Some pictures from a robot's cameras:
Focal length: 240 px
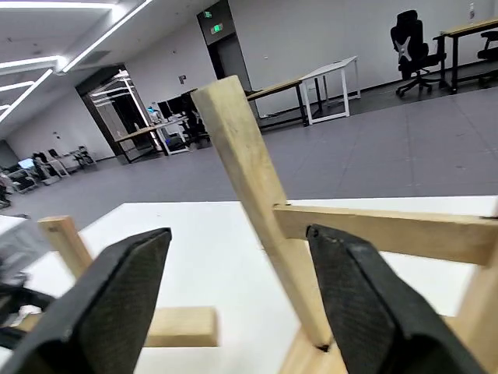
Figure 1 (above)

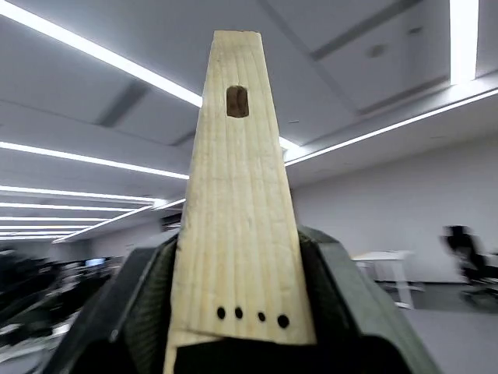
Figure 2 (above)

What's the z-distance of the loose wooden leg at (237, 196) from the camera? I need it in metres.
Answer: 0.085 meters
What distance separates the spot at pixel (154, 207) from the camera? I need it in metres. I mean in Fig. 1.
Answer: 0.695 meters
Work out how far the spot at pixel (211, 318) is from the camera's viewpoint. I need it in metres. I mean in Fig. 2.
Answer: 0.066 meters
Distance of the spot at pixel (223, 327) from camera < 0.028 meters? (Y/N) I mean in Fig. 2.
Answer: N
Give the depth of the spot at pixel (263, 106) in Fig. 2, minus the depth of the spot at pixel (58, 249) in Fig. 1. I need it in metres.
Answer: -0.116 meters
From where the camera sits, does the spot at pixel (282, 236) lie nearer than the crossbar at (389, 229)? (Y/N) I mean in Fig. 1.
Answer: N
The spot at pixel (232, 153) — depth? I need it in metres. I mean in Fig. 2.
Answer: 0.095 meters
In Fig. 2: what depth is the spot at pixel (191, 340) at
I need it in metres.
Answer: 0.065 meters
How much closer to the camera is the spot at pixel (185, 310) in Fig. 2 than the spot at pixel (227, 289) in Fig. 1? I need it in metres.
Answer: 0.254 meters
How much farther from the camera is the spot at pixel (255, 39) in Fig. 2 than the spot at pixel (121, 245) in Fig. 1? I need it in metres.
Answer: 0.062 meters
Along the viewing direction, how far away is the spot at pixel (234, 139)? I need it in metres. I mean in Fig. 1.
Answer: 0.151 meters
